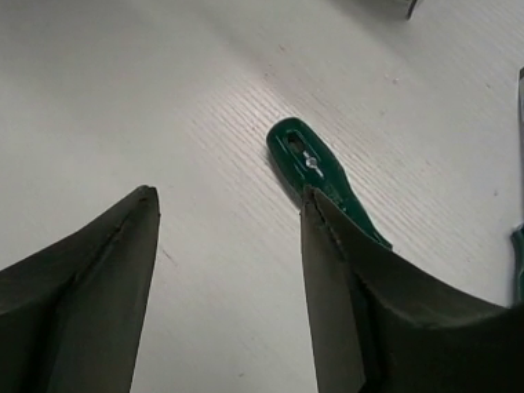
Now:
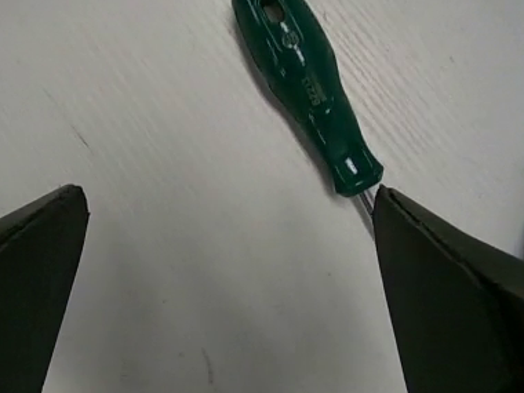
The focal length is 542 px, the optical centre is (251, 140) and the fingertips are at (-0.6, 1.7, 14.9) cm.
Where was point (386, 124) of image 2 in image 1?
[389, 215]
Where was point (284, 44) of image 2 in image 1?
[308, 166]
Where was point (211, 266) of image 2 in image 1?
[274, 340]
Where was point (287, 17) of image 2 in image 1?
[307, 147]
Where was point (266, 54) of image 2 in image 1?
[296, 174]
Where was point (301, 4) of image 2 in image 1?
[315, 138]
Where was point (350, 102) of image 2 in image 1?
[360, 202]
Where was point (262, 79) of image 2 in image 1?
[295, 193]
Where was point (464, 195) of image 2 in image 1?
[457, 261]
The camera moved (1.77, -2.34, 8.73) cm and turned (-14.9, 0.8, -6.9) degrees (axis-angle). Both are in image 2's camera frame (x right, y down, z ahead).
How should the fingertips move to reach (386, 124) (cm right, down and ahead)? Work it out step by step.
In image 1: (389, 215)
Lens distortion: small
Corrected for the turn = (389, 215) rotated by (14.9, -0.8, 6.9) degrees = (379, 89)
Parallax in y = 89 - 124 = -35 px
Pixels from centre = 89 - 140 = -51 px
Depth = (focal length * move down - pixels from centre * move ahead) / parallax = (542 * (-2.34) - (-51) * 8.73) / (-35) = (-1268.28 - (-445.23)) / (-35) = -823.05 / (-35) = 23.5 cm
Right of the camera = (x - centre x) * depth / focal length = (386 - 251) * 23.5 / 542 = 5.9 cm
Down from the camera = (y - centre y) * depth / focal length = (124 - 140) * 23.5 / 542 = -0.7 cm
Offset = (right, down, depth) - fingertips = (5.9, -0.7, 23.5) - (-0.6, 1.7, 14.9) = (6.5, -2.4, 8.6) cm
Would closing now pinch that exact spot? no
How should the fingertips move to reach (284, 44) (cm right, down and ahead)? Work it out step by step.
In image 1: (308, 166)
Lens distortion: small
Corrected for the turn = (308, 166) rotated by (14.9, -0.8, 6.9) degrees = (306, 30)
Parallax in x = 306 - 284 = 22 px
Pixels from centre = 306 - 251 = 55 px
Depth = (focal length * move right - pixels from centre * move ahead) / parallax = (542 * 1.77 - 55 * 8.73) / 22 = (959.34 - 480.15) / 22 = 479.19 / 22 = 21.8 cm
Right of the camera = (x - centre x) * depth / focal length = (284 - 251) * 21.8 / 542 = 1.3 cm
Down from the camera = (y - centre y) * depth / focal length = (44 - 140) * 21.8 / 542 = -3.9 cm
Offset = (right, down, depth) - fingertips = (1.3, -3.9, 21.8) - (-0.6, 1.7, 14.9) = (1.9, -5.6, 6.9) cm
Would closing now pinch that exact spot? no
